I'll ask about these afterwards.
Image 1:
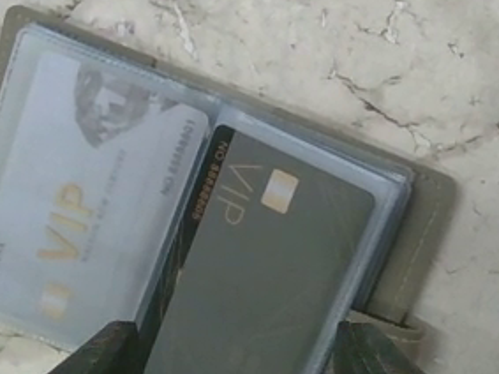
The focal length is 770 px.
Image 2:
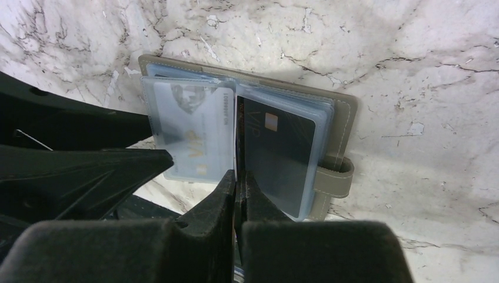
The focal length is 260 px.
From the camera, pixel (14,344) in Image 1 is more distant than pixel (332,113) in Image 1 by 4.8 cm.
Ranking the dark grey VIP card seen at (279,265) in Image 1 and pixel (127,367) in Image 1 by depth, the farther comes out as the dark grey VIP card seen at (279,265) in Image 1.
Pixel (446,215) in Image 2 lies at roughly 15.0 cm from the camera.
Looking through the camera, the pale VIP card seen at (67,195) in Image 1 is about 24.0 cm away.
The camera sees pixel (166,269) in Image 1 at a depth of 23.3 cm.
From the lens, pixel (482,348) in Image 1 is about 21.2 cm away.
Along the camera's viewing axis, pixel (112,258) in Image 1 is 24.2 cm out.
